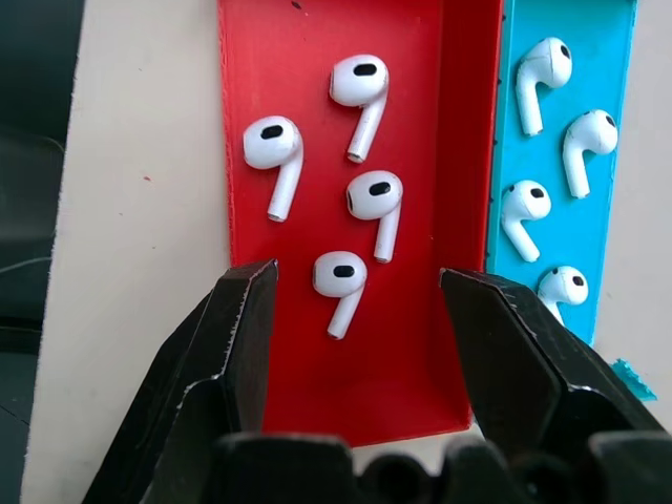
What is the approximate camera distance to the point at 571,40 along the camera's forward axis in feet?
0.469

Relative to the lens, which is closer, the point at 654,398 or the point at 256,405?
the point at 256,405

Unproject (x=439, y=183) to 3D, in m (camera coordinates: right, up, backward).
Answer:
(0.037, 0.022, -0.140)

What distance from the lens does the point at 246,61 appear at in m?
0.125

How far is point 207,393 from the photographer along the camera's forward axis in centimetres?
6.0

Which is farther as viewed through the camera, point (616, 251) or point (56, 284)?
point (616, 251)

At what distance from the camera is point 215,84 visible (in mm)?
126

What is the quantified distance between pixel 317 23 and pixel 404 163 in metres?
0.051

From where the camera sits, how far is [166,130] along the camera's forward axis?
12.6 cm

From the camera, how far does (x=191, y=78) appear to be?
125 mm

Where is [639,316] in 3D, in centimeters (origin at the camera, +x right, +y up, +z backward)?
(13.1, -2.8, -17.6)

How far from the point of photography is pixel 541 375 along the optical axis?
0.064 meters

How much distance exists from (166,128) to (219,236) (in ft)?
0.119

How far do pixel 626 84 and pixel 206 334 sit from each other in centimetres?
17.1

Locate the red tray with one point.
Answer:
(316, 399)

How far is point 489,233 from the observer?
0.121 m

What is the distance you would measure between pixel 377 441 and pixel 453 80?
0.372 feet

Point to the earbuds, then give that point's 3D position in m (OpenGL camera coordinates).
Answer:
(341,279), at (0.004, -0.009, -0.133)

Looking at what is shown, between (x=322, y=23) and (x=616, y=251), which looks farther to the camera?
(x=616, y=251)
